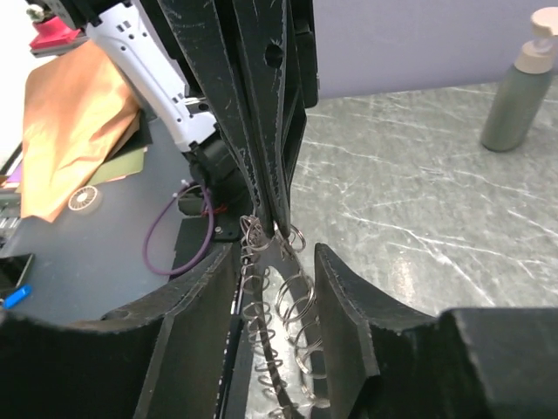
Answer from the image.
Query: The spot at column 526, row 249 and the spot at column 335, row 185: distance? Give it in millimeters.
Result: roughly 297mm
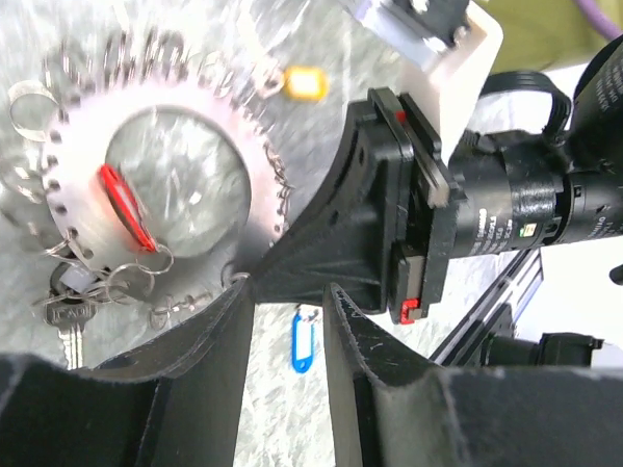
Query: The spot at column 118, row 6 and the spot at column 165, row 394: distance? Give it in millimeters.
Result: roughly 228mm
